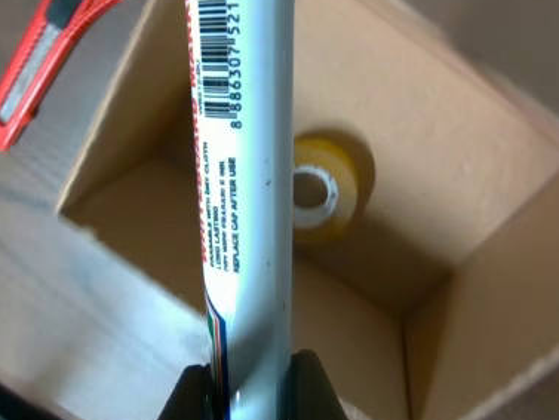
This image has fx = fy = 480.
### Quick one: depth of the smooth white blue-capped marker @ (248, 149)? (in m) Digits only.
0.07

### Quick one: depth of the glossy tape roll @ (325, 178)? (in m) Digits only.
0.26

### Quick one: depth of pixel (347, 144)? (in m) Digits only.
0.27

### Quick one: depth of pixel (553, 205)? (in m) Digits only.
0.24

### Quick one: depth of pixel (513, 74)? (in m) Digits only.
0.15

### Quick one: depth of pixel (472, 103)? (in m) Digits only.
0.25

